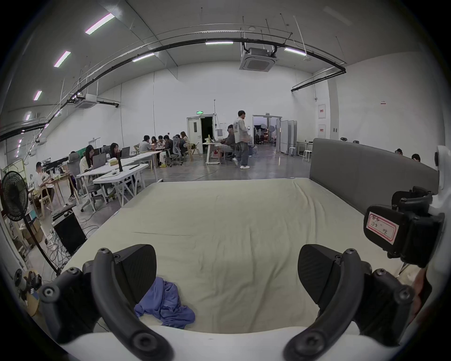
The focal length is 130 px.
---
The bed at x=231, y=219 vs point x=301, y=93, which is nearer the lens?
The bed at x=231, y=219.
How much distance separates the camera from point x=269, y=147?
7.81 m.
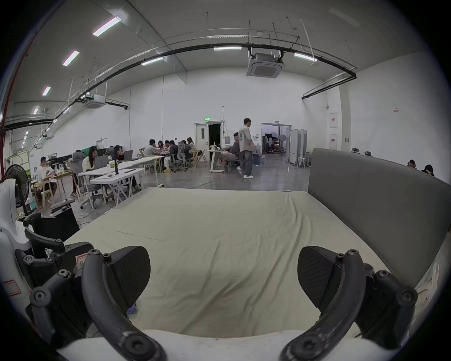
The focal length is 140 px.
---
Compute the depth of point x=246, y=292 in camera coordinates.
0.40 m.
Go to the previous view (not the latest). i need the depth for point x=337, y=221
0.66 m.
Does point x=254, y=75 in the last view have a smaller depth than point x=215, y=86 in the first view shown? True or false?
True.
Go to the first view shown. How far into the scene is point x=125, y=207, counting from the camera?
0.95 m.
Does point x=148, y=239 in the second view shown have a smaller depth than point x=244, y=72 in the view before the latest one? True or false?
True.
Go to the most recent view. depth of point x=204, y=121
6.73 m.
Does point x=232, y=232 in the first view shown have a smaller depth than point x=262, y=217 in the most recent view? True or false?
True.
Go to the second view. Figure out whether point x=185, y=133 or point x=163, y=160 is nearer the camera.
Point x=163, y=160.
